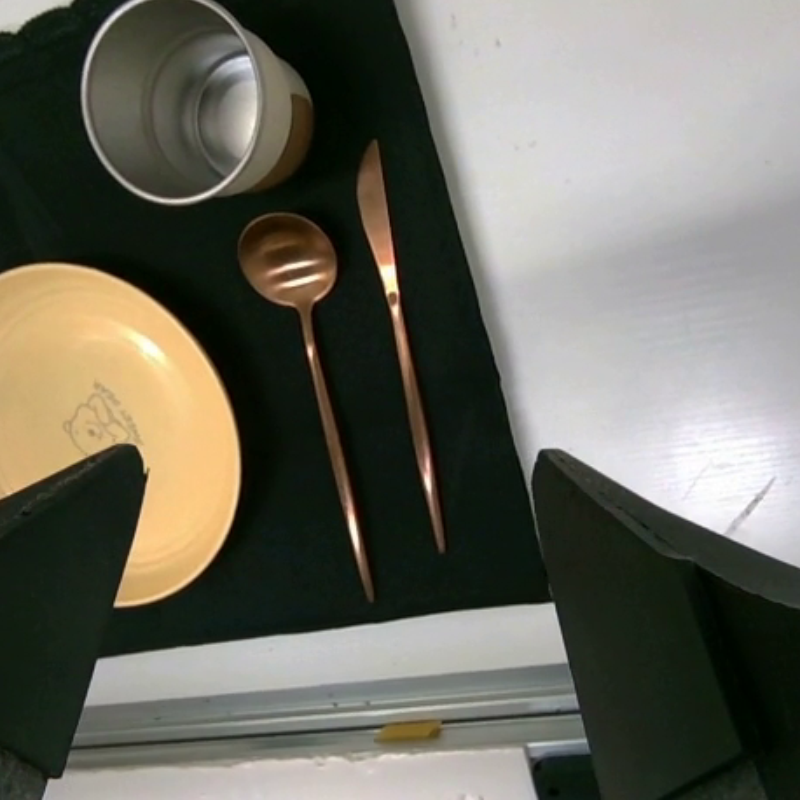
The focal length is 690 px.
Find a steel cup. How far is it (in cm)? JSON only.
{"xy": [186, 100], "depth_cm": 32.5}
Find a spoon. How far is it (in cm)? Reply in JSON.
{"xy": [289, 261], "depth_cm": 33.7}
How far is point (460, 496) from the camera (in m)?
0.36
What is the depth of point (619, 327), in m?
0.33
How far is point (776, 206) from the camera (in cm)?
29.7
